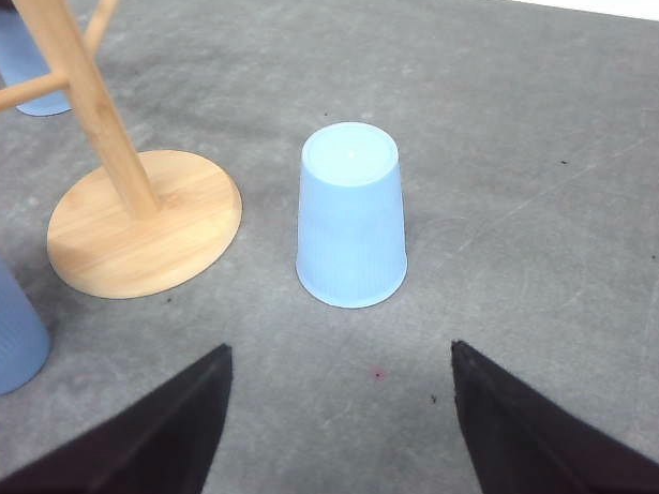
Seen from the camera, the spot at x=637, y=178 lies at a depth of 16.1 in.
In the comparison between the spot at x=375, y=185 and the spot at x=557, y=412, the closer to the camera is the spot at x=557, y=412.
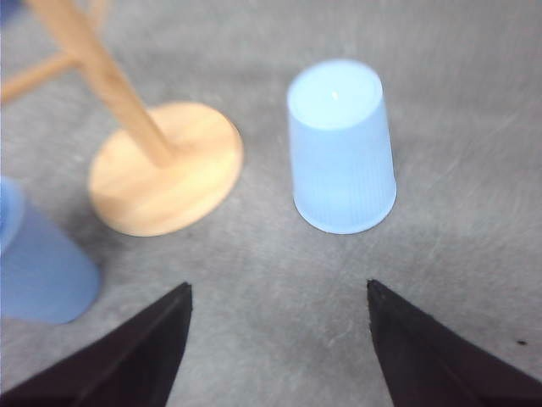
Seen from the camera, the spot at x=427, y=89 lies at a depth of 14.1 in.
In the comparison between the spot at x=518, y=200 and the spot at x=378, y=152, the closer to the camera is the spot at x=378, y=152.
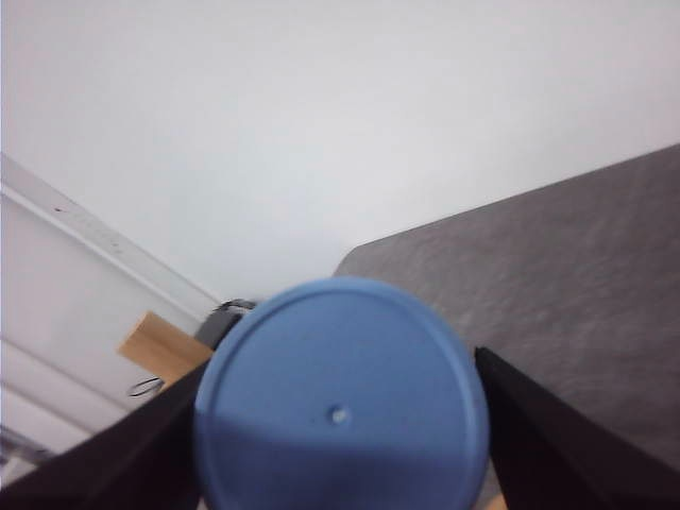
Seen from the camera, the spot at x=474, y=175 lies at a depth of 29.5 in.
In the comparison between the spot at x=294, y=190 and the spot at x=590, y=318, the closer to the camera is the spot at x=590, y=318.
